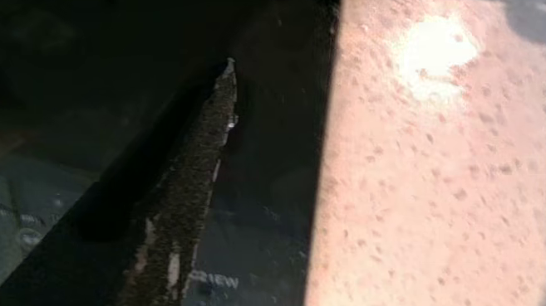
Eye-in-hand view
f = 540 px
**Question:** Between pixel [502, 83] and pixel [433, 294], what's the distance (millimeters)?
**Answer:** 104 millimeters

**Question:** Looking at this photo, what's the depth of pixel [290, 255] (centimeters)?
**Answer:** 22.9 centimeters

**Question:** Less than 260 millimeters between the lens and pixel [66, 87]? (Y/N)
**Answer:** Y

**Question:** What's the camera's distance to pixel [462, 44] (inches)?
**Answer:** 6.6 inches

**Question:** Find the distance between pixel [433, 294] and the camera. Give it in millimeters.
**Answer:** 231 millimeters

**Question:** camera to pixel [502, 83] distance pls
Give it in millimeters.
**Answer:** 172 millimeters

